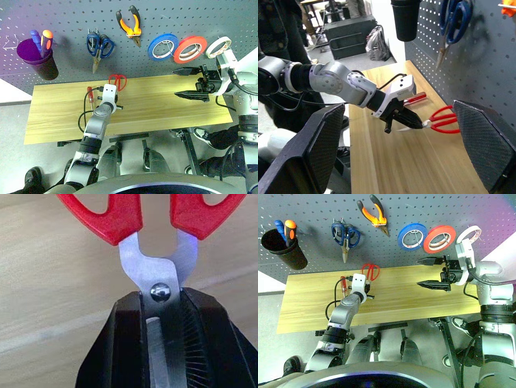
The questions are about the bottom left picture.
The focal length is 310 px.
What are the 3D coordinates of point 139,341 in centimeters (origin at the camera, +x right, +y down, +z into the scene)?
(0.3, 1.2, 7.3)

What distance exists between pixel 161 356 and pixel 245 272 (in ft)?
0.255

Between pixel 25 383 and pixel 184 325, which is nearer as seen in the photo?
pixel 184 325

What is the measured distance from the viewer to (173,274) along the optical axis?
3.74 inches

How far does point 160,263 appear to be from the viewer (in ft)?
0.312

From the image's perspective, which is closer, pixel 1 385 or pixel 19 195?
pixel 1 385

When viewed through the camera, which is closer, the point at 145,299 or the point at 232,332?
the point at 232,332

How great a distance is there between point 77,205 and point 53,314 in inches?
2.20

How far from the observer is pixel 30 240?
5.82 inches

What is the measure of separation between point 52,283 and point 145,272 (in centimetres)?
6.1

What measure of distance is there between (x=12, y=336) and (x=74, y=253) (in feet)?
0.154

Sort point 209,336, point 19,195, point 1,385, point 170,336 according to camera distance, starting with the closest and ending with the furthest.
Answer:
point 209,336 < point 170,336 < point 1,385 < point 19,195

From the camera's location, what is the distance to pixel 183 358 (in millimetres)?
93

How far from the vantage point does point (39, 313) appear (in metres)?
0.137

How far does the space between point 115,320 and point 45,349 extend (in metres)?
0.062

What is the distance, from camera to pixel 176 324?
9.5cm

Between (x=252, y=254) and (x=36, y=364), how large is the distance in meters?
0.114

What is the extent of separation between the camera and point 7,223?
0.150m

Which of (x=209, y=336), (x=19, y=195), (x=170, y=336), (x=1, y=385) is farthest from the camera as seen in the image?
(x=19, y=195)

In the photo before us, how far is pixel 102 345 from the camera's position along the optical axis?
75mm

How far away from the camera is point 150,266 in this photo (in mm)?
95

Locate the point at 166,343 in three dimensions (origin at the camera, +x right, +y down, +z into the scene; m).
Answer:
(0.011, 0.016, 0.094)

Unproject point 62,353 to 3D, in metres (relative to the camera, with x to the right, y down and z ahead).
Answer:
(-0.028, 0.027, 0.132)
